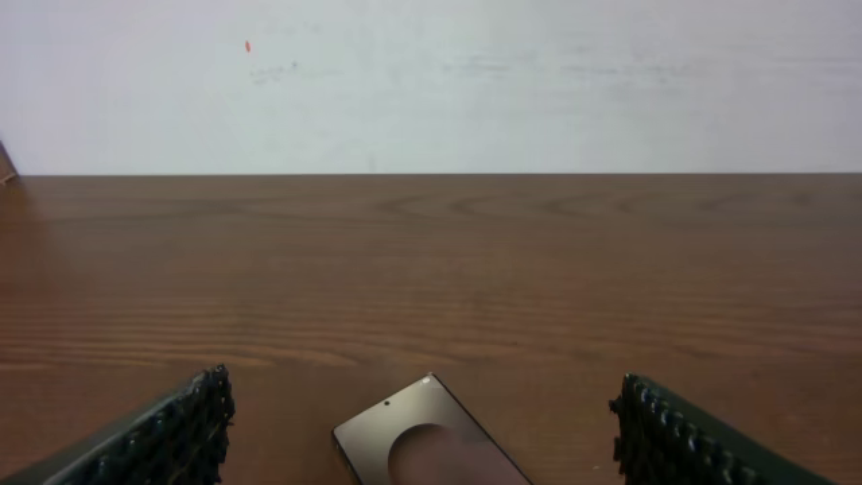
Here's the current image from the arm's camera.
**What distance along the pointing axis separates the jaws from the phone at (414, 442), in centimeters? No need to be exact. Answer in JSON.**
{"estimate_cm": 11}

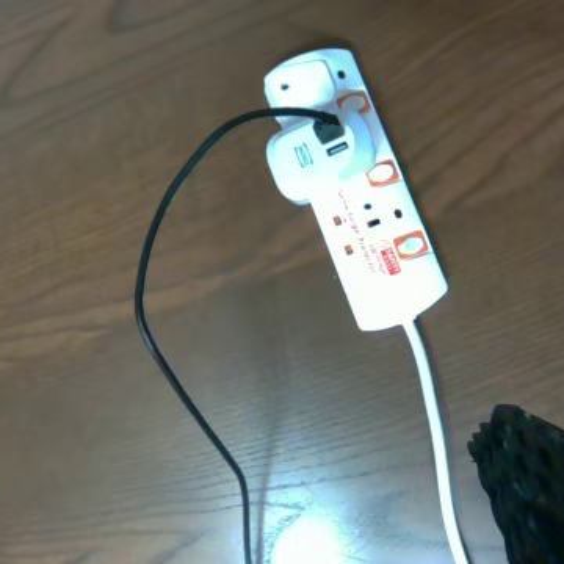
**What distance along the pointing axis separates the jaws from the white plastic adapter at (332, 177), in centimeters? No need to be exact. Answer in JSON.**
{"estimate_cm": 26}

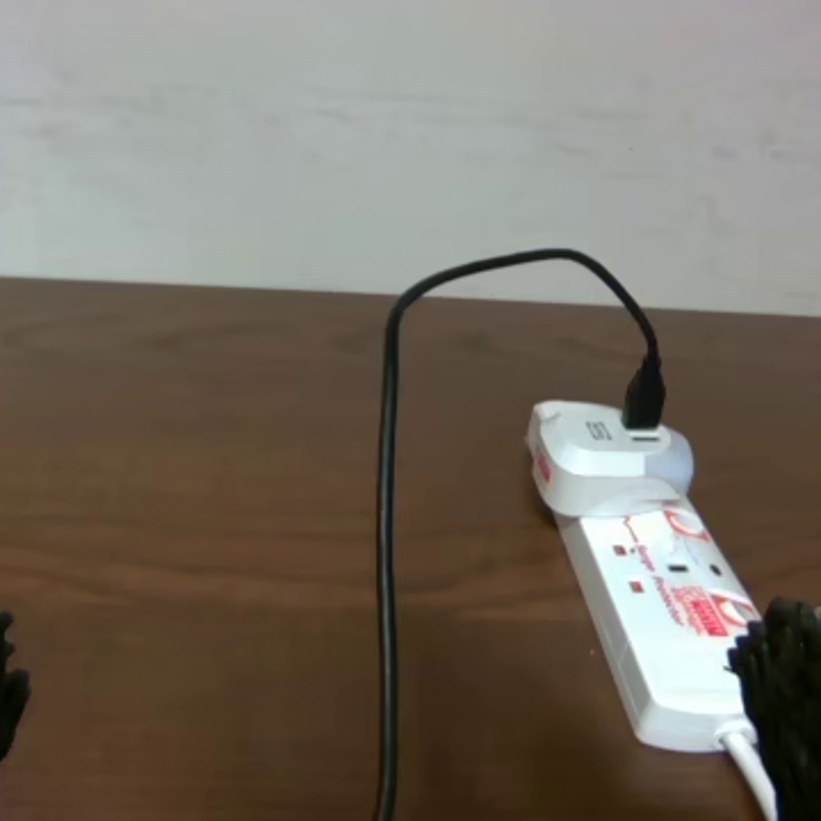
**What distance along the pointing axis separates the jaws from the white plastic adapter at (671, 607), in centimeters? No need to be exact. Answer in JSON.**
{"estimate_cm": 17}

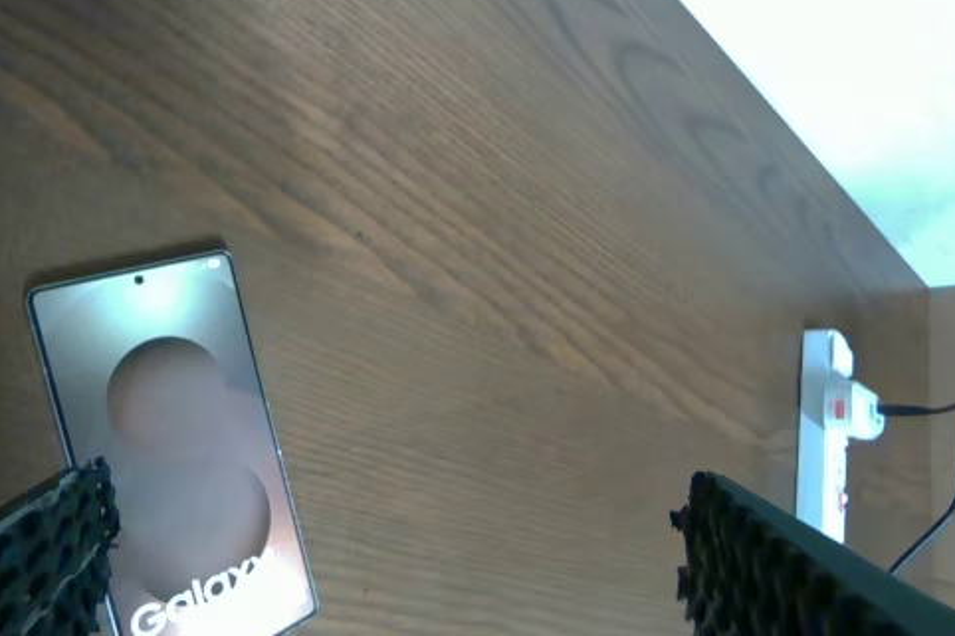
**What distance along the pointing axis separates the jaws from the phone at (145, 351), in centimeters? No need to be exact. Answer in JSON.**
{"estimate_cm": 14}

